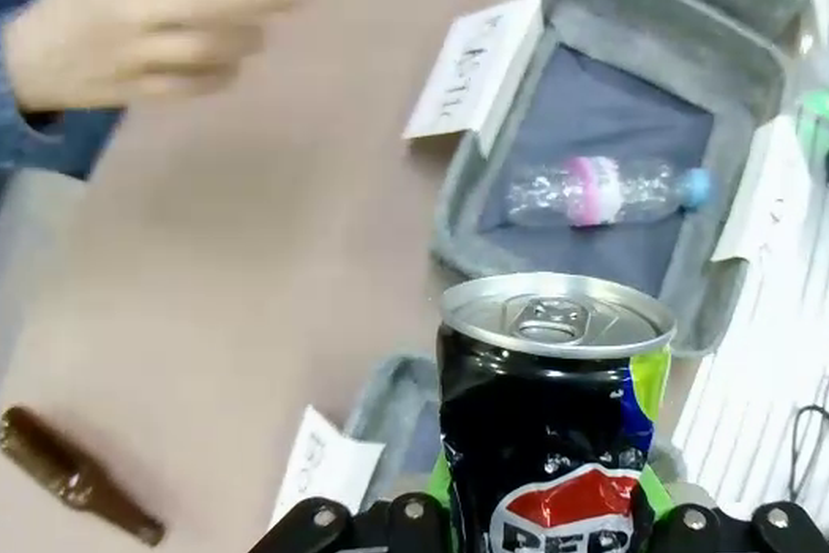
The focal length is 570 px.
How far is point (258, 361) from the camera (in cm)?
44.6
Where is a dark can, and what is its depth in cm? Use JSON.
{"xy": [545, 427], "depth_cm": 11.1}
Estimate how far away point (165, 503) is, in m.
0.424
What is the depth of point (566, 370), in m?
0.108
